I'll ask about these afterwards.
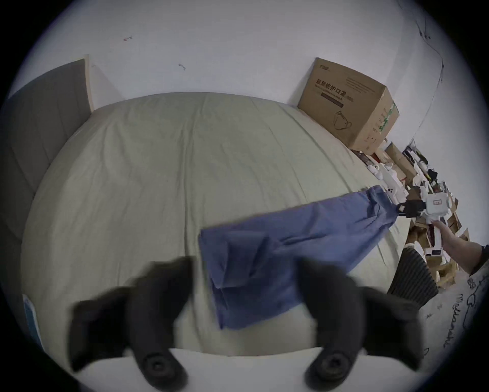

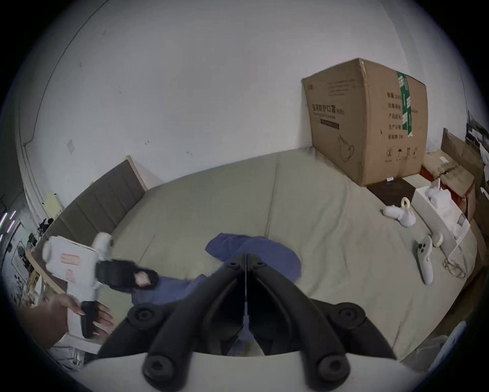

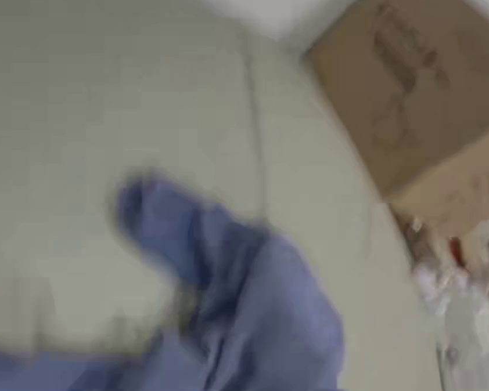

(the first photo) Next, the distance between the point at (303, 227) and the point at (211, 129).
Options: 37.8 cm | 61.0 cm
37.8 cm
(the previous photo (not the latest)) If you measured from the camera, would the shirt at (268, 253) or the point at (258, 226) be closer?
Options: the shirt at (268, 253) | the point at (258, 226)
the shirt at (268, 253)
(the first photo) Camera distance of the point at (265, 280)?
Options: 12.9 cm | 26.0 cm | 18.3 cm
18.3 cm
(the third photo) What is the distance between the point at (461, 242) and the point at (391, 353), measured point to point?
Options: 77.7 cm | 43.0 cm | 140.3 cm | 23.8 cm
77.7 cm
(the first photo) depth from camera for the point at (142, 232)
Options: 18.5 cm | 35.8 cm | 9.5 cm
18.5 cm
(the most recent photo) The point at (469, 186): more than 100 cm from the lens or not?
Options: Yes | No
No
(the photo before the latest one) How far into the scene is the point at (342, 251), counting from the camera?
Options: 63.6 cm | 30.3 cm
30.3 cm
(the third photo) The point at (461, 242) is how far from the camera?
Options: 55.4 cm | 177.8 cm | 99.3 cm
99.3 cm
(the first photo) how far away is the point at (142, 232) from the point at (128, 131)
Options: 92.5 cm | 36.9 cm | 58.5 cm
36.9 cm
